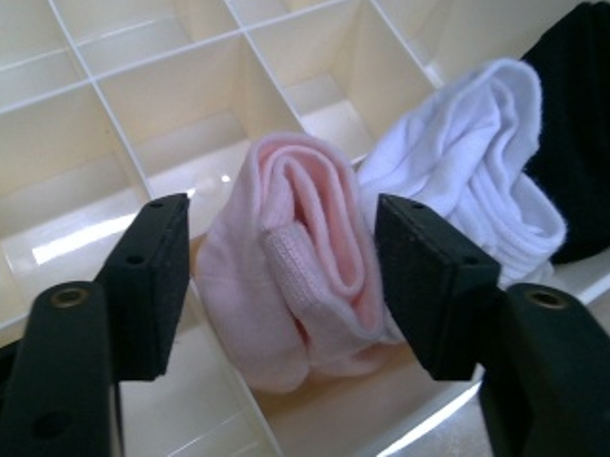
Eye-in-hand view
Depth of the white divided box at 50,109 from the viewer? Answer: 139 mm
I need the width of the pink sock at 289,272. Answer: 48 mm
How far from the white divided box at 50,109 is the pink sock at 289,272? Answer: 101 mm
